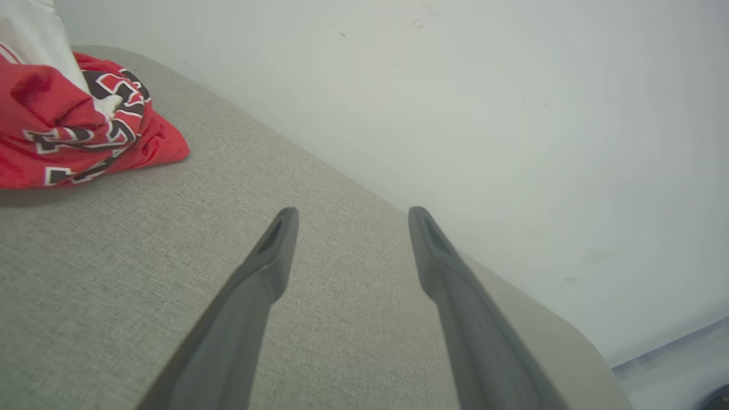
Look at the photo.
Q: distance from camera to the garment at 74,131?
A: Around 0.169 m
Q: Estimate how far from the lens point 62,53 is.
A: Around 0.207 m
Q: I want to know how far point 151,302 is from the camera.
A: Around 0.180 m
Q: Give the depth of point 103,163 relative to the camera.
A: Around 0.212 m
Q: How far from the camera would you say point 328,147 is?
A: Around 0.654 m
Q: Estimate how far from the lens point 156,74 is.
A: Around 0.383 m
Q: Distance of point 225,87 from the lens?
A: Around 0.611 m
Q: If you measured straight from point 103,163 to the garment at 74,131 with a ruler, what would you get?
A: Around 0.049 m
